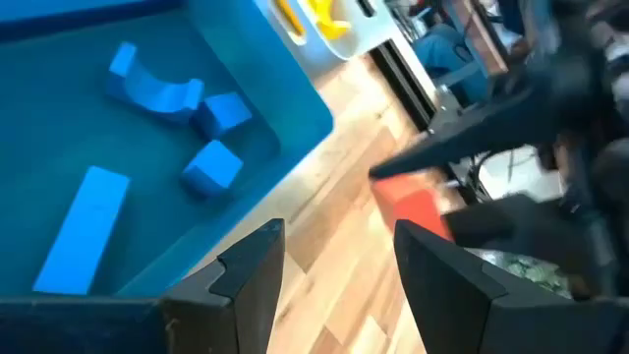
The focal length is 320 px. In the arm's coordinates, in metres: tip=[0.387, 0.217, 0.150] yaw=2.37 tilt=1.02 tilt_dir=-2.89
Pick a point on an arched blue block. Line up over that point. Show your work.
Arched blue block: pixel (169, 99)
Where the gripper would land: (181, 289)
Error right in the picture ≈ -0.041 m
Error up in the picture ≈ 0.136 m
Picture right, in the arm's axes = (cos(yaw), sin(yaw)) = (cos(2.37), sin(2.37)) = (-0.717, 0.697)
Picture up, in the arm's axes = (-sin(yaw), cos(yaw)) = (-0.697, -0.717)
Move = error right × picture right + error up × picture up = -0.041 × (-0.717, 0.697) + 0.136 × (-0.697, -0.717) = (-0.065, -0.126) m
Goal = tip + move = (0.387, 0.217) + (-0.065, -0.126) = (0.322, 0.091) m
Length of the move = √((-0.065)² + (-0.126)²) = 0.142 m
Lined up to begin with (within 0.02 m)? 0.142 ≥ 0.02, so no
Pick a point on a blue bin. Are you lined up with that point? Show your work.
Blue bin: pixel (206, 39)
Where the gripper would land: (181, 289)
Error right in the picture ≈ -0.021 m (measured in the arm's xy plane; from this camera angle, the point appears right of the landing spot)
Error up in the picture ≈ 0.232 m
Picture right, in the arm's axes = (cos(yaw), sin(yaw)) = (cos(2.37), sin(2.37)) = (-0.717, 0.697)
Picture up, in the arm's axes = (-sin(yaw), cos(yaw)) = (-0.697, -0.717)
Move = error right × picture right + error up × picture up = -0.021 × (-0.717, 0.697) + 0.232 × (-0.697, -0.717) = (-0.147, -0.181) m
Goal = tip + move = (0.387, 0.217) + (-0.147, -0.181) = (0.240, 0.036) m
Length of the move = √((-0.147)² + (-0.181)²) = 0.233 m
Lined up (within 0.02 m)? 0.233 ≥ 0.02, so no
